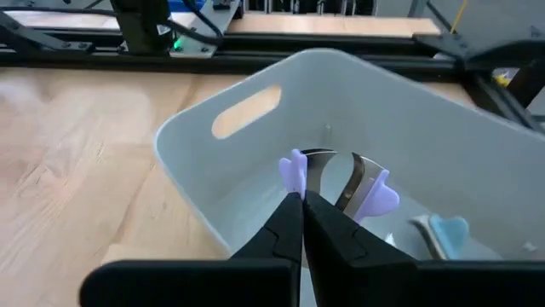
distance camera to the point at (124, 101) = 11.3 inches.
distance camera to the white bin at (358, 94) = 7.5 inches.
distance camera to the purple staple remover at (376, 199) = 4.7 inches.
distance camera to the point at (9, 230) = 7.4 inches.
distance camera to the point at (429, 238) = 6.2 inches.
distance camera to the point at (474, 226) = 6.8 inches.
